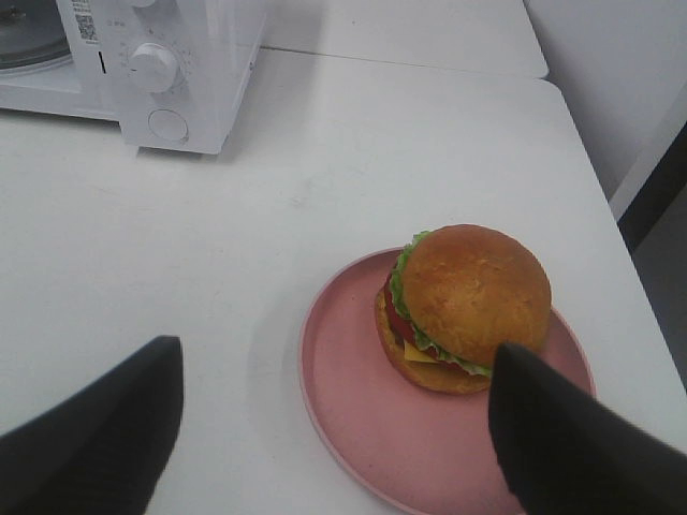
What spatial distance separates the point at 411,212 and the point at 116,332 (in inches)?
10.63

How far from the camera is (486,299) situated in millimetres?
324

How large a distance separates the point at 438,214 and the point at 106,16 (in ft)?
1.061

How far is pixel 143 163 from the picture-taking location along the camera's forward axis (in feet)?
1.714

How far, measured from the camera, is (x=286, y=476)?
1.099 ft

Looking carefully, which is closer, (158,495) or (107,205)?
(158,495)

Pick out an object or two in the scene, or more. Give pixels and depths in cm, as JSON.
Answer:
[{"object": "pink plate", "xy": [365, 413], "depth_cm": 35.9}, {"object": "burger", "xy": [468, 306], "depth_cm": 32.6}]

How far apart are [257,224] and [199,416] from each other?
0.178 meters

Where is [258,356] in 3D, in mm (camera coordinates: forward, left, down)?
(390, 62, 86)

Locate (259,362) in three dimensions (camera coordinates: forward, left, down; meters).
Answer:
(0.387, 0.061, 0.090)

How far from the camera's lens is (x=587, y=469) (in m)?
0.086

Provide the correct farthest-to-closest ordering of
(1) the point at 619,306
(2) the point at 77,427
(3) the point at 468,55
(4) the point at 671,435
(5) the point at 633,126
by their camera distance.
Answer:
(3) the point at 468,55, (5) the point at 633,126, (1) the point at 619,306, (4) the point at 671,435, (2) the point at 77,427

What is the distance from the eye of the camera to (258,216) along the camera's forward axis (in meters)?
0.485

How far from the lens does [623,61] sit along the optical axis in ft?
2.006

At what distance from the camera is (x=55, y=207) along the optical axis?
0.477 m

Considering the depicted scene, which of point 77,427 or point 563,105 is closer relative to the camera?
point 77,427

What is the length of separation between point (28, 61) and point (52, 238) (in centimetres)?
19.5

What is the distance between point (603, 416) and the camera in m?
0.091
